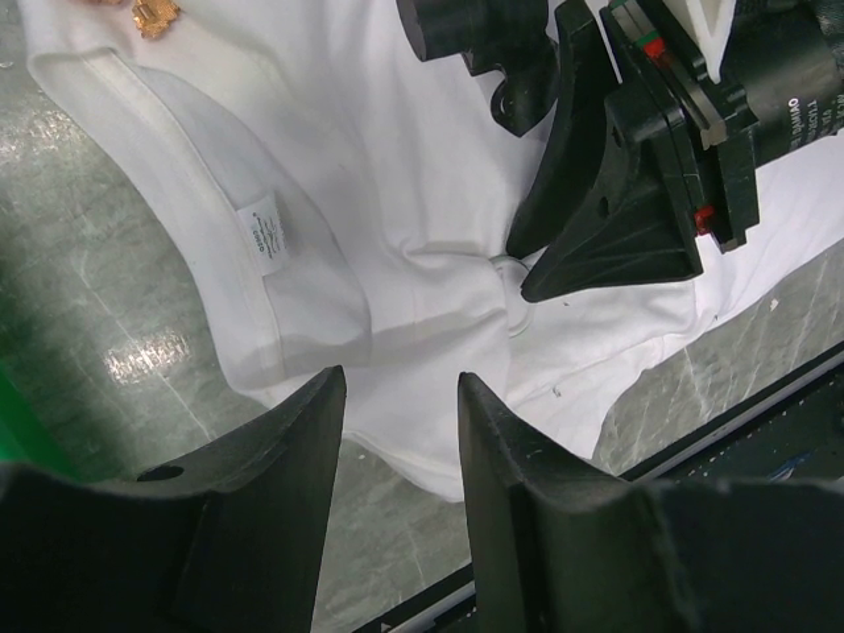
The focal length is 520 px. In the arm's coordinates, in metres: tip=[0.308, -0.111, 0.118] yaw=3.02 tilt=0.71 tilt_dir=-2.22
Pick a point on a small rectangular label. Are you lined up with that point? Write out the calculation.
Small rectangular label: at (259, 218)
Spot straight below the gripper: (319, 297)
Gap right in the picture ≈ -0.025 m
Gap up in the picture ≈ 0.038 m
Picture right, in the arm's axes = (cos(yaw), sin(yaw)) = (cos(3.02), sin(3.02)) = (-0.993, 0.121)
Picture up, in the arm's axes = (-sin(yaw), cos(yaw)) = (-0.121, -0.993)
Move = gap right × picture right + gap up × picture up = -0.025 × (-0.993, 0.121) + 0.038 × (-0.121, -0.993) = (0.020, -0.041) m
Goal = tip + move = (0.308, -0.111) + (0.020, -0.041) = (0.328, -0.152) m
Length of the move = √(0.020² + (-0.041)²) = 0.046 m
Lined up (within 0.02 m)? 0.046 ≥ 0.02, so no
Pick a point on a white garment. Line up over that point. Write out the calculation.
White garment: at (300, 106)
Spot straight below the gripper: (319, 297)
Gap right in the picture ≈ -0.006 m
Gap up in the picture ≈ 0.084 m
Picture right, in the arm's axes = (cos(yaw), sin(yaw)) = (cos(3.02), sin(3.02)) = (-0.993, 0.121)
Picture up, in the arm's axes = (-sin(yaw), cos(yaw)) = (-0.121, -0.993)
Move = gap right × picture right + gap up × picture up = -0.006 × (-0.993, 0.121) + 0.084 × (-0.121, -0.993) = (-0.004, -0.084) m
Goal = tip + move = (0.308, -0.111) + (-0.004, -0.084) = (0.304, -0.195) m
Length of the move = √((-0.004)² + (-0.084)²) = 0.084 m
Lined up to begin with (within 0.02 m)? 0.084 ≥ 0.02, so no
